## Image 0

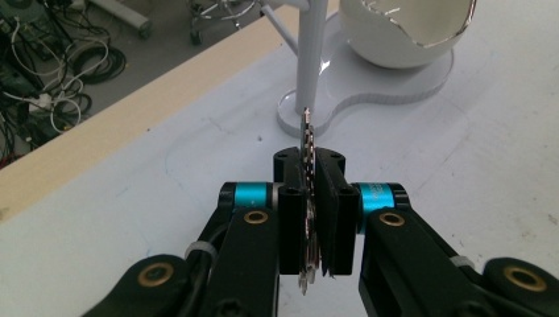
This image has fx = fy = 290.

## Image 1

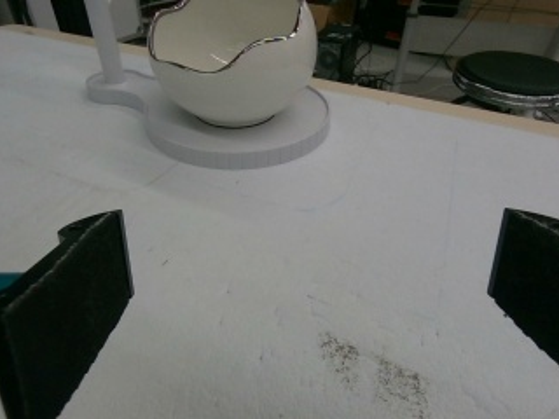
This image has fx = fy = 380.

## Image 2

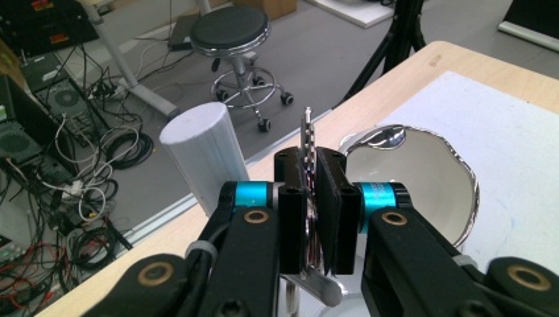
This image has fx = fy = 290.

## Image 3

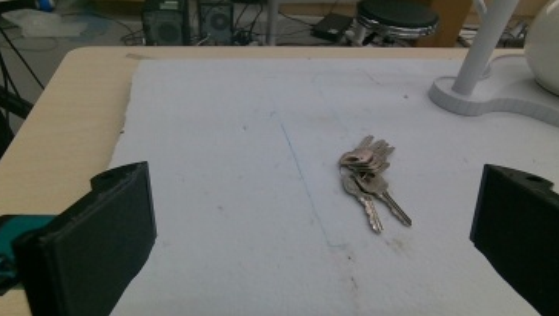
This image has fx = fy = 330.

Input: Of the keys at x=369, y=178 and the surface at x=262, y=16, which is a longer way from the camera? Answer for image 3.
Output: surface at x=262, y=16
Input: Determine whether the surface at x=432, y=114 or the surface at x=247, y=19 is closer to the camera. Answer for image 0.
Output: surface at x=432, y=114
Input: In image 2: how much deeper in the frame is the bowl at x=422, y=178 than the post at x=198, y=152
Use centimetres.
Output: 21.2
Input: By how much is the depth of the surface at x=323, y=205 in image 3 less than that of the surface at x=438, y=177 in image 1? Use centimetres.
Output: 6.5
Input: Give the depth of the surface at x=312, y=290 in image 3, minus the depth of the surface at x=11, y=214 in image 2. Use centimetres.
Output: -88.0
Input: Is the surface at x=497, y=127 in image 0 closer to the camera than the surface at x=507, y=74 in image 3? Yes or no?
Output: Yes.
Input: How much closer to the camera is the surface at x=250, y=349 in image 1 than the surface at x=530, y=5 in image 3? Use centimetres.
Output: 249.5
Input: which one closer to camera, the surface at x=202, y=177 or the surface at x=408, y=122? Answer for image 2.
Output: surface at x=202, y=177
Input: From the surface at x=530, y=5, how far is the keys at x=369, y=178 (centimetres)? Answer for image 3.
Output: 336.2
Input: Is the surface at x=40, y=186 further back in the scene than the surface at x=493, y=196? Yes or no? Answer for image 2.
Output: Yes.
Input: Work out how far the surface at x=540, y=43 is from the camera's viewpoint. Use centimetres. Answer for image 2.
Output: 153.8
